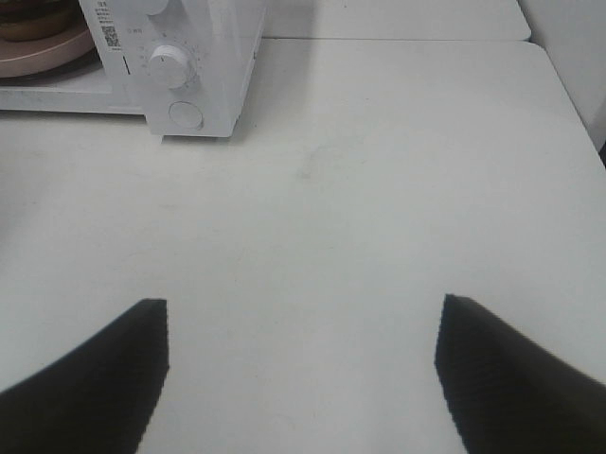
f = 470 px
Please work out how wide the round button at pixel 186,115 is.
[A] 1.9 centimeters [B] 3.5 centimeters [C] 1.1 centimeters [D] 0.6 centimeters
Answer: B
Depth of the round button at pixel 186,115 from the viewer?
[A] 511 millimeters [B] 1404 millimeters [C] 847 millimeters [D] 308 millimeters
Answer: A
